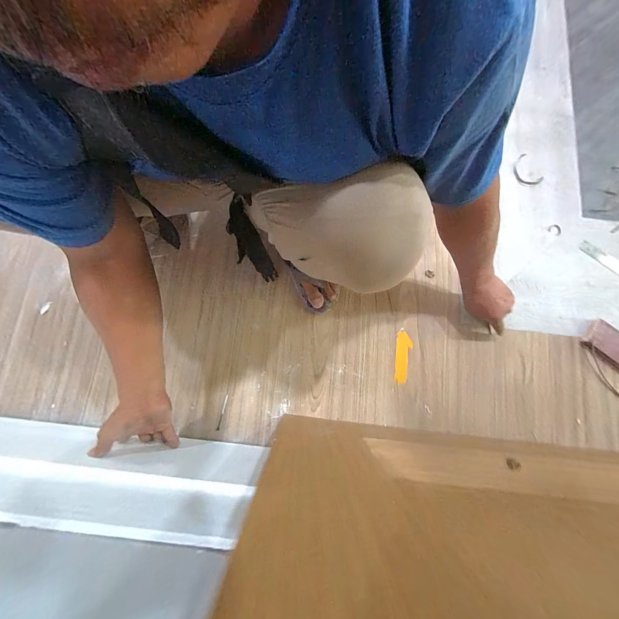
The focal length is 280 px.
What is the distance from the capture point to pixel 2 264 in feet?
2.128

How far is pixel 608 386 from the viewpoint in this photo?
0.606 meters

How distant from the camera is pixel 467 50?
0.550 ft

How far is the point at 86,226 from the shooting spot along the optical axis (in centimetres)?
28.6

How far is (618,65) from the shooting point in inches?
32.50

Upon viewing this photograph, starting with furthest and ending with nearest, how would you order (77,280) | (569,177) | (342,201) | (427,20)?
1. (569,177)
2. (77,280)
3. (342,201)
4. (427,20)

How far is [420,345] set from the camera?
0.625 meters

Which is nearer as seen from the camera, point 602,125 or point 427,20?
point 427,20

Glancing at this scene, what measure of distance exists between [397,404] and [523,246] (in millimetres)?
494

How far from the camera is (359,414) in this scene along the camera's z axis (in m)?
0.593

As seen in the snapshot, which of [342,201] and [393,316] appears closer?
[342,201]

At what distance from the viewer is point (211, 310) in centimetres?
64.0

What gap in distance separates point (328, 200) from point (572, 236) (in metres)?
0.760

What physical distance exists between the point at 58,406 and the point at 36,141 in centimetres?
61.5

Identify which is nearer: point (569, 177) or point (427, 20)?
point (427, 20)

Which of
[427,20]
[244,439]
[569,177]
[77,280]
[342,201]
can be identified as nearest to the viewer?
[427,20]

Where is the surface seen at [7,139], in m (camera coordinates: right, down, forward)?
(-0.196, -0.110, 0.179)

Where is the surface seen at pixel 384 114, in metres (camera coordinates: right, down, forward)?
(0.055, -0.143, 0.202)

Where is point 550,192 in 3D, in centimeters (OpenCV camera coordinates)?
(60.8, -29.6, 69.5)

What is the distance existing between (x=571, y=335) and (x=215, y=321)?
2.654 ft

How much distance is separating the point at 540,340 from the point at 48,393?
1.089m

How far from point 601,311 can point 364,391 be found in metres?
0.576

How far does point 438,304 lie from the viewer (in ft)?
2.116
